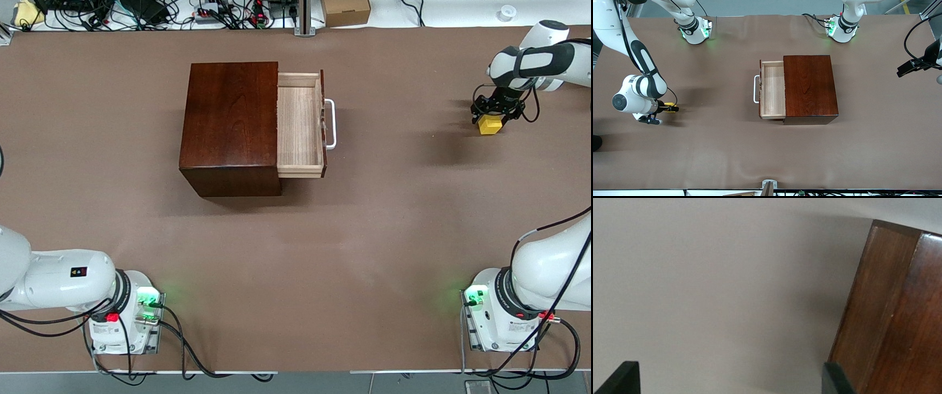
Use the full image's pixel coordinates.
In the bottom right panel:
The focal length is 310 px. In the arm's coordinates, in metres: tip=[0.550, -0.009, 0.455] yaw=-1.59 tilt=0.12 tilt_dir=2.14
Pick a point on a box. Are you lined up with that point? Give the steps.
Box: at (932, 321)
Going straight down, the gripper lands at: (769, 255)
Offset right in the picture ≈ 0.218 m
Offset up in the picture ≈ -0.056 m
Picture right, in the arm's axes = (cos(yaw), sin(yaw)) = (cos(-1.59), sin(-1.59)) = (-0.019, -1.000)
Picture up, in the arm's axes = (-sin(yaw), cos(yaw)) = (1.000, -0.019)
Move = offset right · picture right + offset up · picture up = 0.218 · (-0.019, -1.000) + (-0.056) · (1.000, -0.019) = (-0.060, -0.217) m
Target = tip + move = (0.550, -0.009) + (-0.060, -0.217) = (0.490, -0.226) m
Length of the move = √((-0.060)² + (-0.217)²) = 0.225 m
Lined up (within 0.02 m)? 0.225 ≥ 0.02, so no
